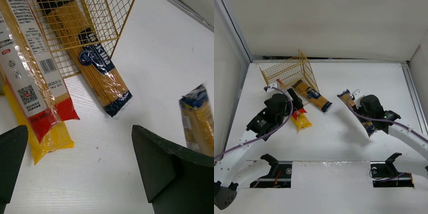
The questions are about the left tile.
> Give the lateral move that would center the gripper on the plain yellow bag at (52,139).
5.3cm left, more or less.
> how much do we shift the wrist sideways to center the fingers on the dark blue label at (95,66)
2.8cm right, approximately.
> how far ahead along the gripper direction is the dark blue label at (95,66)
About 22.3cm along the axis.
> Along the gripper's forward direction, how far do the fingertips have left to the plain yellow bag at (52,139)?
About 7.4cm, forward only.
